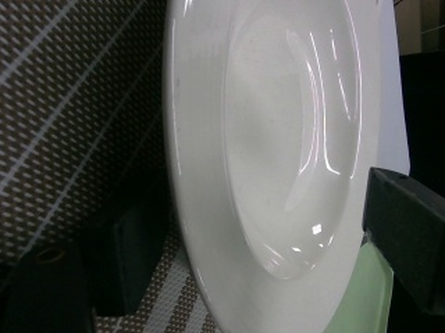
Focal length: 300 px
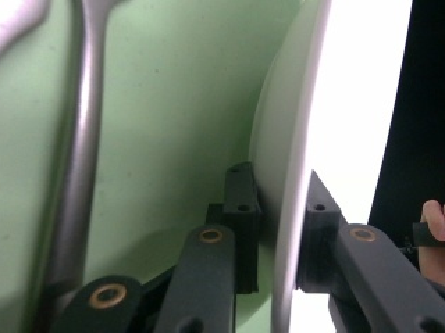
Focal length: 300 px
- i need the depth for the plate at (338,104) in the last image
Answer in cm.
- 18.2 centimetres.
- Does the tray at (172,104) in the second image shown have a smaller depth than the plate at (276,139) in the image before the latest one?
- Yes.
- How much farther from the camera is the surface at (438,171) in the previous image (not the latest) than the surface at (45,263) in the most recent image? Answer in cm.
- 110.7 centimetres.
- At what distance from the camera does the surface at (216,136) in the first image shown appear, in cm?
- 8.1 centimetres.
